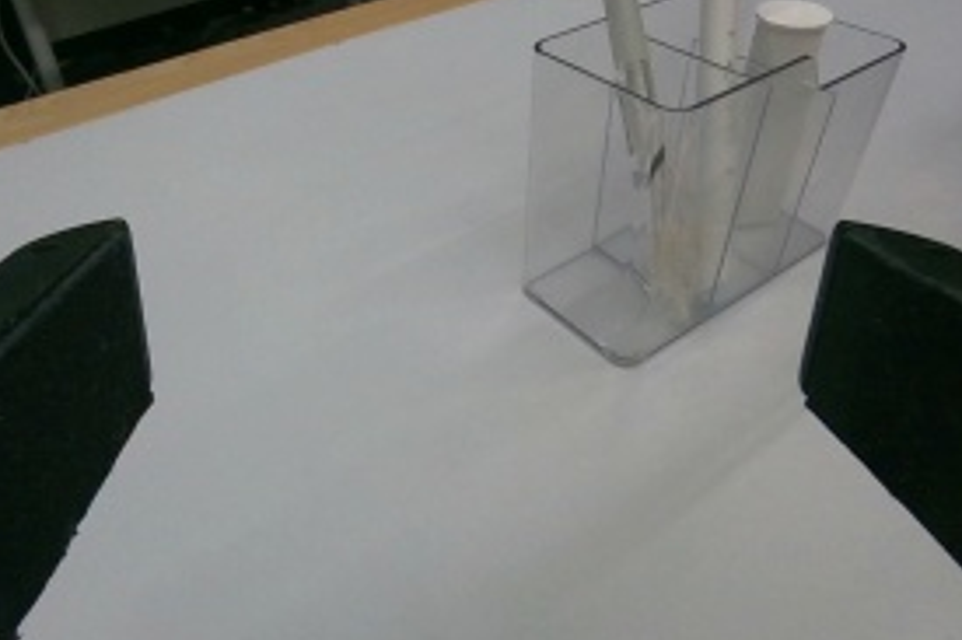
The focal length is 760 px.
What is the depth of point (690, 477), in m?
0.237
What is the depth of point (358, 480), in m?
0.243
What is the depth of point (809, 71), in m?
0.233
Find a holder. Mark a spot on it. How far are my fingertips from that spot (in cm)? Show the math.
Where the fingertips would meet: pixel (453, 258), depth ≈ 10.8 cm
Holder: pixel (673, 215), depth ≈ 23.2 cm
Forward = object depth - fingertip depth = 23.2 - 10.8 = 12.4 cm
Right of the fingertips ≈ 7.3 cm
Down from the fingertips ≈ -1.9 cm
Total distance = sqrt(forward^2 + right^2 + down^2) = sqrt(12.4^2 + 7.3^2 + (-1.9)^2) = 14.5 cm
